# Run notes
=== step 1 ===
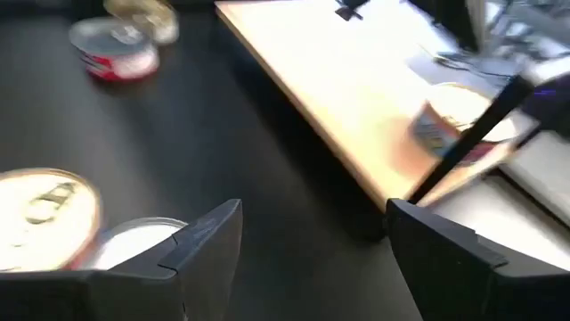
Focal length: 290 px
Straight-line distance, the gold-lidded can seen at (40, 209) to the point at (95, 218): 3 cm.
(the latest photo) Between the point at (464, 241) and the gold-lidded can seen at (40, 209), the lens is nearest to the point at (464, 241).
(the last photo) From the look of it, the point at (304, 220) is 27 cm from the camera.
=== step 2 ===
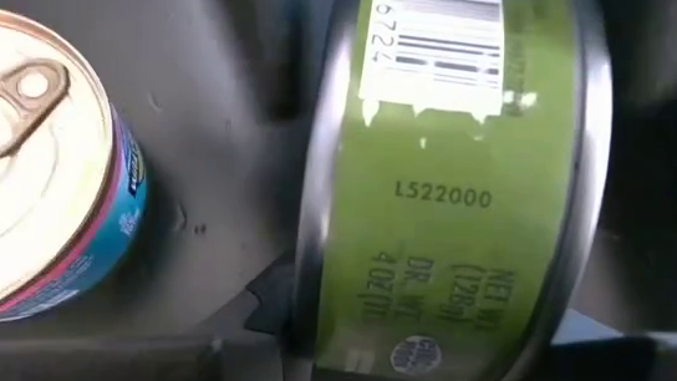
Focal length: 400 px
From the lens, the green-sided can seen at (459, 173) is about 5 cm away.
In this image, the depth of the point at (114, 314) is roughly 13 cm.
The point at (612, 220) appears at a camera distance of 16 cm.
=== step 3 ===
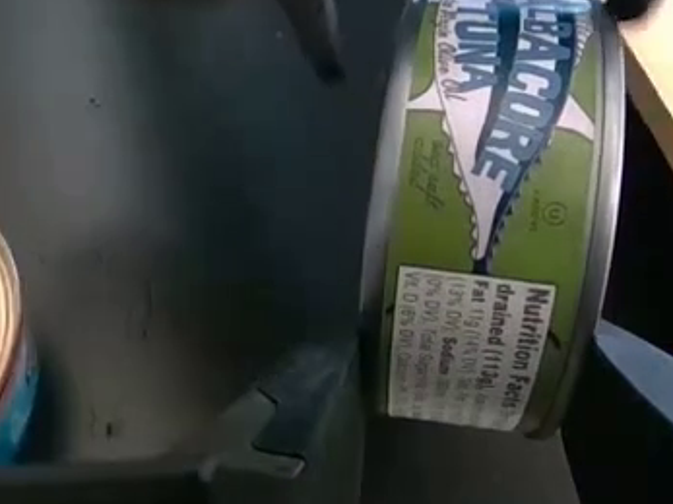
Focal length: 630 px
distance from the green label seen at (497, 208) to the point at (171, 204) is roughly 14 cm
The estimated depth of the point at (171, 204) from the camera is 20 cm.
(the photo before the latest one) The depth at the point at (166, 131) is 15 cm.
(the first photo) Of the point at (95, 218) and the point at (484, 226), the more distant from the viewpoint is the point at (484, 226).
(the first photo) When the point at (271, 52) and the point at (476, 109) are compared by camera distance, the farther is the point at (271, 52).
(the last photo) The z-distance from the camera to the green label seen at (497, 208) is 8 cm.
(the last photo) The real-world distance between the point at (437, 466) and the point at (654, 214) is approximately 15 cm.
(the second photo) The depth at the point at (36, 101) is 10 cm.
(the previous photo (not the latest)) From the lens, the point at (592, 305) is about 15 cm away.
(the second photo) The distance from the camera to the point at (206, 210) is 14 cm.
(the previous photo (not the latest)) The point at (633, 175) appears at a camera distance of 17 cm.
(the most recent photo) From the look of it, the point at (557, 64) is 9 cm from the camera.
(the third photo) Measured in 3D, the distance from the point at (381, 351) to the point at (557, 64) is 5 cm.
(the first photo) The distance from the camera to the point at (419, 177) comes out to 28 cm.
